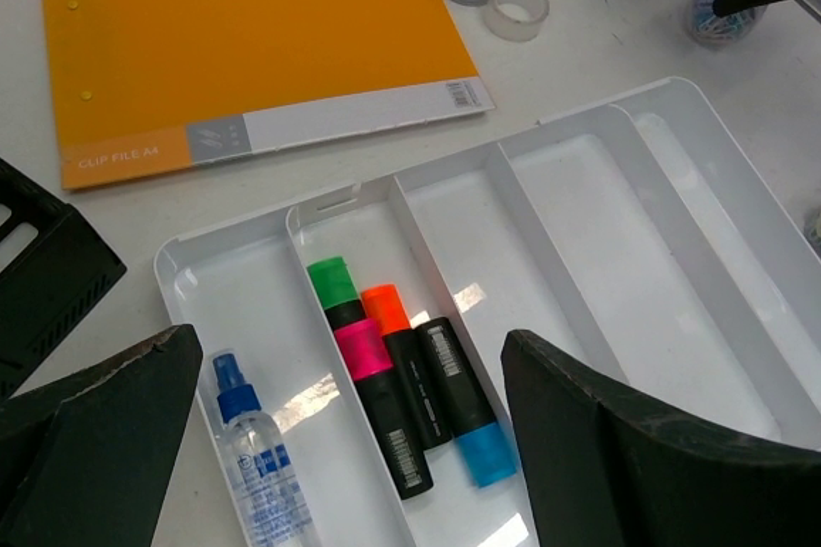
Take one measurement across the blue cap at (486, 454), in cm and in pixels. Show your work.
Actual size ≈ 3.1 cm
Opposite edges: (476, 430), (498, 479)
Size in pixels = √((498 − 476)² + (479 − 430)²) = 54 px
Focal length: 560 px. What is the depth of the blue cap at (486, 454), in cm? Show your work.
Distance = focal length × actual size / size in pixels = 560 × 3.1 / 54 = 32.1 cm
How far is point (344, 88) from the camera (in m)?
0.424
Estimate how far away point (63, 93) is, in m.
0.401
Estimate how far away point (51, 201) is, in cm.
29.2
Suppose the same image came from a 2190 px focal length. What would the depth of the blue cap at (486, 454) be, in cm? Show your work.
Distance = focal length × actual size / size in pixels = 2190 × 3.1 / 54 = 125.7 cm
